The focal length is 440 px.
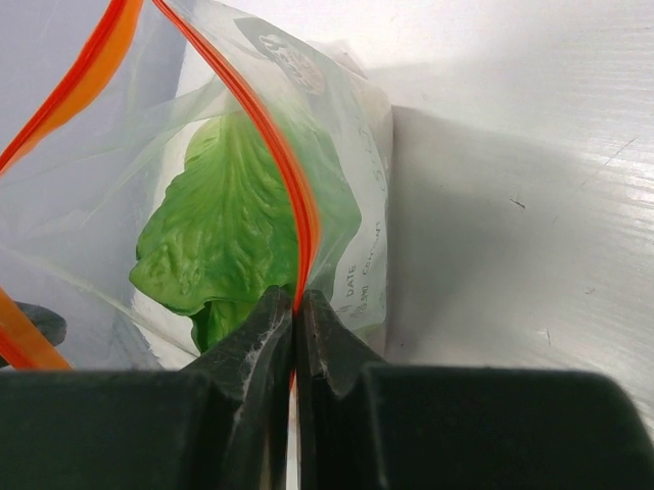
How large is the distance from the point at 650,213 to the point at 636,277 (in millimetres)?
26

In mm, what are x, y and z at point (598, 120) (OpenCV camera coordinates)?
(118, -54, 197)

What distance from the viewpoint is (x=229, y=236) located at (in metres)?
0.186

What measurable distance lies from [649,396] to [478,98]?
159mm

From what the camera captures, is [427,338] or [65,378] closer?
[65,378]

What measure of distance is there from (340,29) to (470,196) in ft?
0.592

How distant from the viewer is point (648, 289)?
0.178 meters

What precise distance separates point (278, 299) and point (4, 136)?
0.573 m

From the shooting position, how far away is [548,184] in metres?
0.210

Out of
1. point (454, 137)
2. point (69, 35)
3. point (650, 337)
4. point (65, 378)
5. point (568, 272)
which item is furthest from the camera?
point (69, 35)

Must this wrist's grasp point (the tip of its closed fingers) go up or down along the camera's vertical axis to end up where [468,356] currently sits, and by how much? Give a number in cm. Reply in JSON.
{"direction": "down", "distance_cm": 4.0}

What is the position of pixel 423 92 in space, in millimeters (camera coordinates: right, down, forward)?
(58, -93, 270)

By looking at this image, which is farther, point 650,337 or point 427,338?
point 427,338

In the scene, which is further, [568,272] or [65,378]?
[568,272]

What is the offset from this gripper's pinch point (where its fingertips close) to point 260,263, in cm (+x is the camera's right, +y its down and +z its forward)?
(-1.6, -1.0, 3.0)

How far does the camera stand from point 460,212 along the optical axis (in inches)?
9.61

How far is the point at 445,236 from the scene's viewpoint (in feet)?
0.821

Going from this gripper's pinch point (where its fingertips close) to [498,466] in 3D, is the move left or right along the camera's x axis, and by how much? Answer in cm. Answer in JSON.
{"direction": "right", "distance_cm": 2.2}

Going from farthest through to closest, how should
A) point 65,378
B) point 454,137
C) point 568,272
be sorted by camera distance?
point 454,137 → point 568,272 → point 65,378

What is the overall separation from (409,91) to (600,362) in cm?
18.2

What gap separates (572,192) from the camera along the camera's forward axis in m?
0.202

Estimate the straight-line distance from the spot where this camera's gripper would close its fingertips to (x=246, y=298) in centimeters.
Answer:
3.6

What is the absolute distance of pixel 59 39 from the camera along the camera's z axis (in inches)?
20.58

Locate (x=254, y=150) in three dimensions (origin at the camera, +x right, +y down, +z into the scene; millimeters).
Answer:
(-31, -41, 190)

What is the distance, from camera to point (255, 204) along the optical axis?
18.5 centimetres

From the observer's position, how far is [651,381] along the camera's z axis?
175 mm

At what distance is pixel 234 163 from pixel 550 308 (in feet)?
0.515
